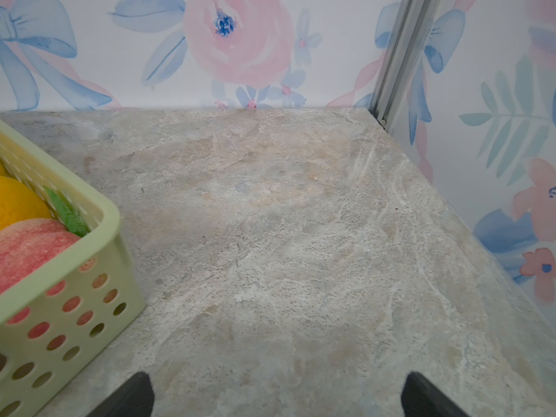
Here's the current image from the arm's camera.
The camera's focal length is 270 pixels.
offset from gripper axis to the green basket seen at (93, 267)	9.2 cm left / 1.8 cm up
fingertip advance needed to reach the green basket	4.6 cm
